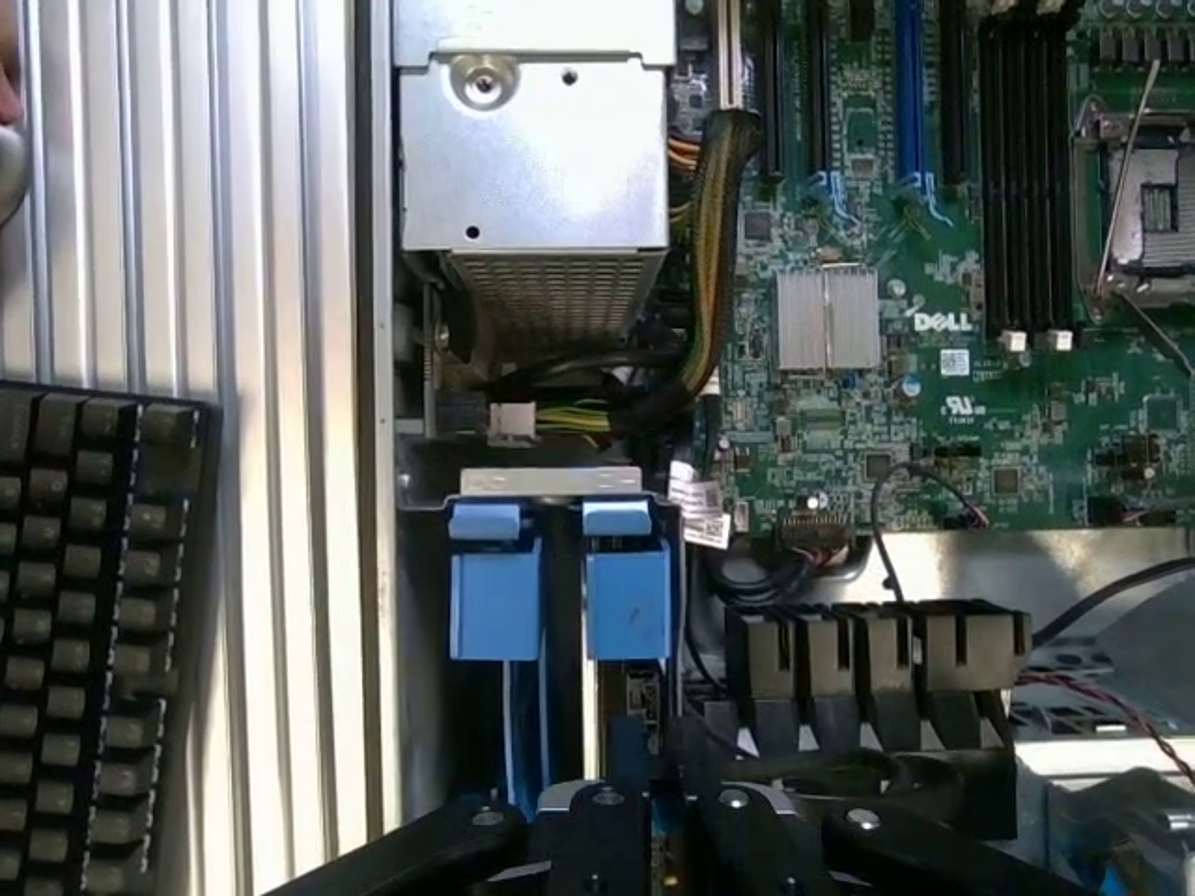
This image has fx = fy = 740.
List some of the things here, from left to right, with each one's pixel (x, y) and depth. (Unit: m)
1. black keyboard: [105, 499], 0.297 m
2. black cable bundle: [523, 383], 0.242 m
3. silver heat sink: [533, 133], 0.170 m
4. black cable bundle: [731, 139], 0.238 m
5. black memory slot: [773, 109], 0.313 m
6. black cable bundle: [792, 579], 0.304 m
7. black memory slot: [818, 133], 0.308 m
8. silver heat sink: [828, 318], 0.310 m
9. black memory slot: [955, 53], 0.314 m
10. black memory slot: [992, 168], 0.318 m
11. black memory slot: [1016, 127], 0.318 m
12. black memory slot: [1037, 264], 0.317 m
13. black memory slot: [1044, 189], 0.320 m
14. black memory slot: [1063, 310], 0.315 m
15. green motherboard: [1089, 424], 0.323 m
16. cpu socket: [1141, 195], 0.322 m
17. black cable bundle: [1169, 568], 0.286 m

